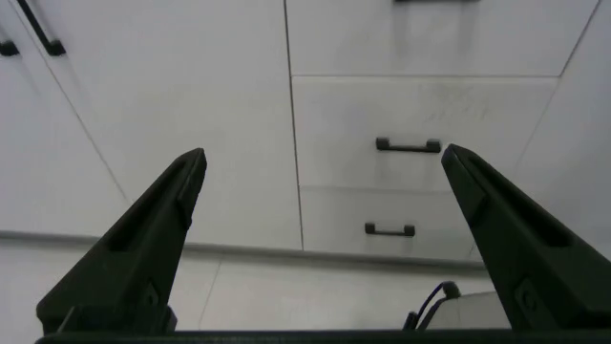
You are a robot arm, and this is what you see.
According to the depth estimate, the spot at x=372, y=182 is 562 mm from the camera.
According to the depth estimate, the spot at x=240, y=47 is 435 mm from the camera.
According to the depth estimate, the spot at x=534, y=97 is 439 mm from the camera.
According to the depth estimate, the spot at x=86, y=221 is 724 mm from the camera.
